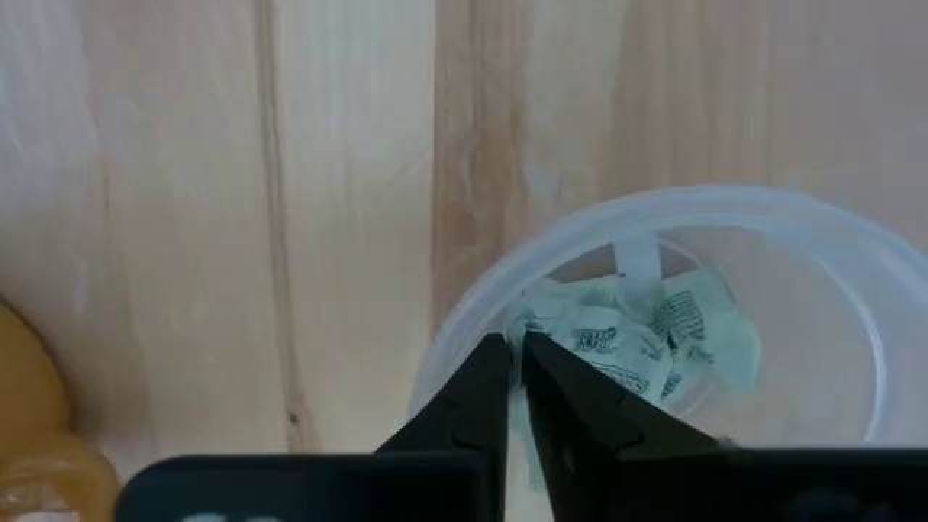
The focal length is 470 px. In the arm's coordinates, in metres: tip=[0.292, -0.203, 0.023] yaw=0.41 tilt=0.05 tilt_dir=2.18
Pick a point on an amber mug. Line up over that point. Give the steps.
Amber mug: at (55, 471)
Spot straight below the gripper: (505, 309)
Error right in the image ≈ -0.124 m
Error up in the image ≈ -0.041 m
Image right, in the arm's axes = (cos(yaw), sin(yaw)) = (cos(0.41), sin(0.41)) = (0.917, 0.399)
Image up, in the arm's axes = (-sin(yaw), cos(yaw)) = (-0.399, 0.917)
Move = error right × image right + error up × image up = -0.124 × (0.917, 0.399) + (-0.041) × (-0.399, 0.917) = (-0.097, -0.087) m
Goal = tip + move = (0.292, -0.203) + (-0.097, -0.087) = (0.195, -0.290) m
Distance to move = √((-0.097)² + (-0.087)²) = 0.130 m
Already lined up (within 0.02 m)? 0.130 ≥ 0.02, so no
